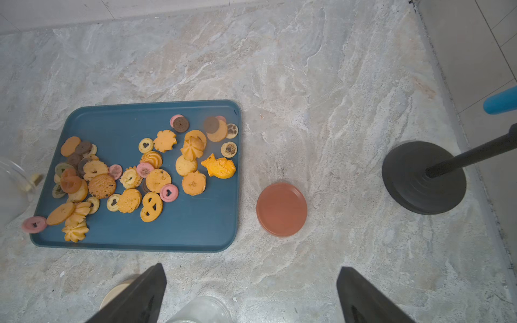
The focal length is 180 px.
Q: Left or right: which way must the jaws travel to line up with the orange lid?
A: Right
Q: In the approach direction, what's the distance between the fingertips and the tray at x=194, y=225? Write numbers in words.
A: Seven inches
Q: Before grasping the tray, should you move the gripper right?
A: No
